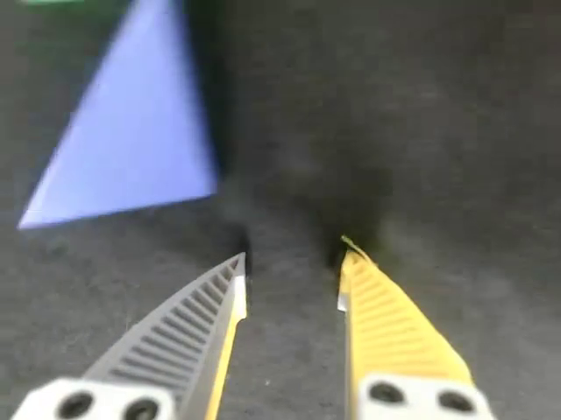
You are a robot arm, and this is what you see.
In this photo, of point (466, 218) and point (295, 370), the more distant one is point (295, 370).
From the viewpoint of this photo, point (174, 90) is 10.3 cm away.
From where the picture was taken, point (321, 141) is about 11.1 cm away.
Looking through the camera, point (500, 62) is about 10.4 cm away.
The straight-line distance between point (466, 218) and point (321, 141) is 5.3 cm.
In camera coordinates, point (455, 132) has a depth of 11.1 cm.
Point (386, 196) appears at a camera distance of 11.9 cm.
